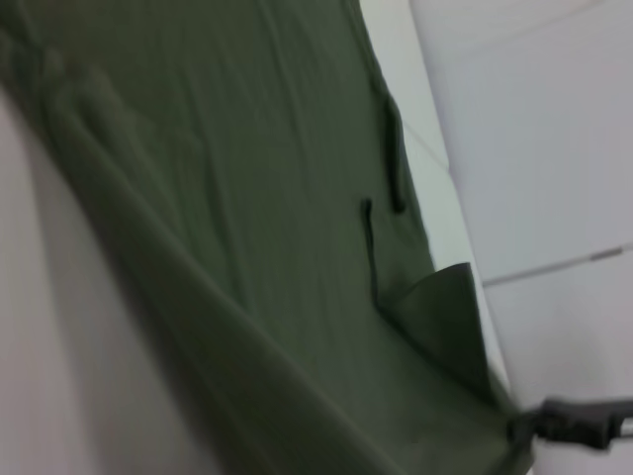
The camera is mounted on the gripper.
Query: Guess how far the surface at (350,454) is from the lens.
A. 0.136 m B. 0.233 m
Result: B
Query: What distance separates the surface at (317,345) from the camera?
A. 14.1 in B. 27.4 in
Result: A
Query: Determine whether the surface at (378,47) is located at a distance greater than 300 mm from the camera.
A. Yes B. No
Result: A
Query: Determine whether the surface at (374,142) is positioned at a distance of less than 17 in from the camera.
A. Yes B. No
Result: B
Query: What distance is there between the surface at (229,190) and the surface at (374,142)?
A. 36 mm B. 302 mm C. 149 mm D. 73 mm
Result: B
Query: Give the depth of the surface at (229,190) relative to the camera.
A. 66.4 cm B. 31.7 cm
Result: B
